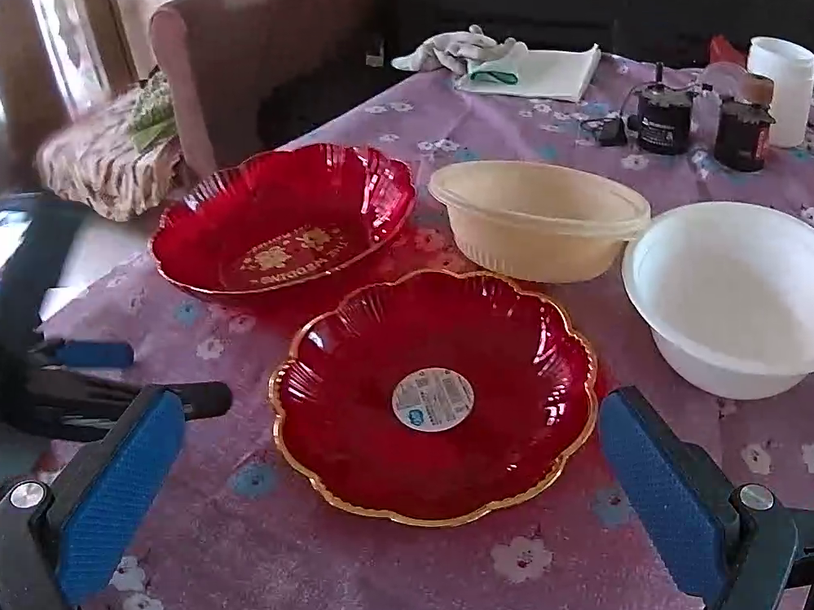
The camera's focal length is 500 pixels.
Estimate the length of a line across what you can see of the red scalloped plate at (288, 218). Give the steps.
Physical size ≈ 20.1 cm
Opposite edges: (152, 253), (412, 182)
Size in pixels = √((412 - 152)² + (253 - 182)²) = 270 px
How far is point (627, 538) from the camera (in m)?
0.173
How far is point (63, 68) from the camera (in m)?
2.550
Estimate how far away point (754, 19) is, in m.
1.067
